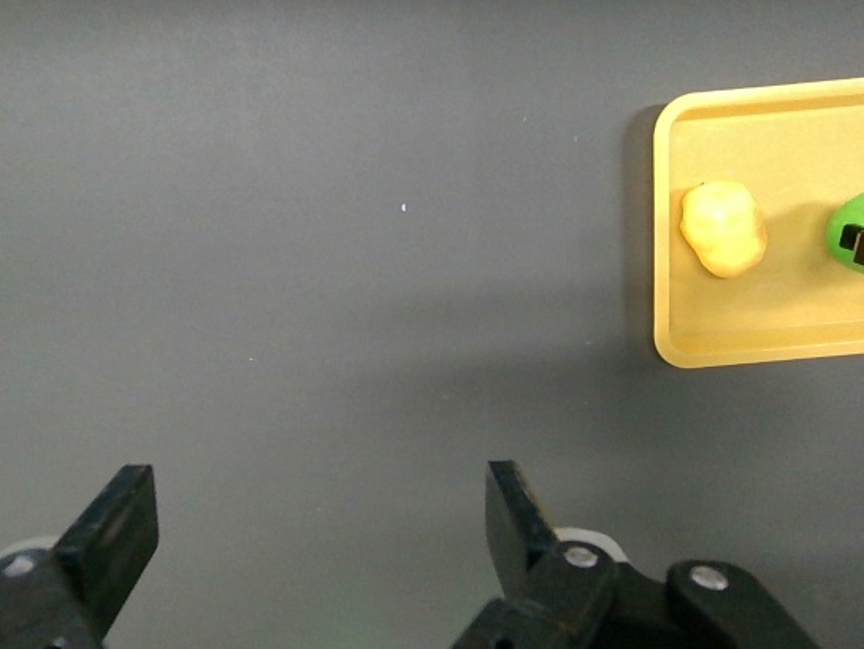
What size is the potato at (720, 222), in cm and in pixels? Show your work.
Real size ≈ 8.8 cm
Edge pixels: (699, 186), (749, 269)
Size in pixels = √((749 - 699)² + (269 - 186)²) = 97 px
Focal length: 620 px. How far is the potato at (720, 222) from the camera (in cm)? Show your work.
Distance from the camera = focal length × real size / size in pixels = 620 × 8.8 / 97 = 56.2 cm
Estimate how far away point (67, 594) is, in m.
0.097
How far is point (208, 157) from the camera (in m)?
0.598
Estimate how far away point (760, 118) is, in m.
0.587
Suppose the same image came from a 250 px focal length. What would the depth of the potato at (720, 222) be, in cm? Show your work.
Distance from the camera = focal length × real size / size in pixels = 250 × 8.8 / 97 = 22.7 cm
